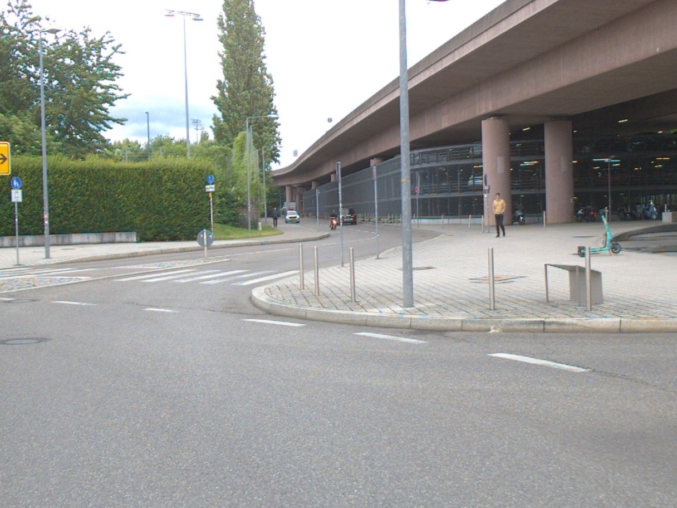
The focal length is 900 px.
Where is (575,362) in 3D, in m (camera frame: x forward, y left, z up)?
(9.67, -2.55, -1.12)

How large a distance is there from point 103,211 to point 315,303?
30248mm

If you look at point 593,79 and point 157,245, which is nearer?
point 157,245

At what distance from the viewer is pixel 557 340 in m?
11.4

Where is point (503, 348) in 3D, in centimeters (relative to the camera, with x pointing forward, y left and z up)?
(1093, -201, -110)

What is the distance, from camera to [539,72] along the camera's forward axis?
5396 cm

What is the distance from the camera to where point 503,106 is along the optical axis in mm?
60716

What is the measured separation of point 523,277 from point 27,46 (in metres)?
35.3

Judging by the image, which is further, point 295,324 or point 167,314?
point 167,314

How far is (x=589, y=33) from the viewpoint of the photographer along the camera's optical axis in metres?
47.0

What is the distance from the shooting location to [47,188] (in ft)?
113

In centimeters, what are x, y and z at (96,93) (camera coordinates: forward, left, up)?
(4568, 1229, 776)

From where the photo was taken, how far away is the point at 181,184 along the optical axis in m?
46.0

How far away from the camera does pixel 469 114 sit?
6826 centimetres

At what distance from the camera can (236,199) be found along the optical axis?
2654 inches

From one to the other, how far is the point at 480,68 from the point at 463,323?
160ft

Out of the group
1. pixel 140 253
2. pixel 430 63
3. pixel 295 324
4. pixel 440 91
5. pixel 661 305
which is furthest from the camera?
pixel 440 91

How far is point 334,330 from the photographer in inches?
526

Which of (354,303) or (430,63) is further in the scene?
(430,63)

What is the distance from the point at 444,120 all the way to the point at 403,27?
62.2m

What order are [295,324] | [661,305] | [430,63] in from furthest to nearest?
[430,63], [295,324], [661,305]

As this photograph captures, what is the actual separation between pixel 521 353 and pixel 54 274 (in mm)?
20108

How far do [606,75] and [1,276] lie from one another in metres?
31.8
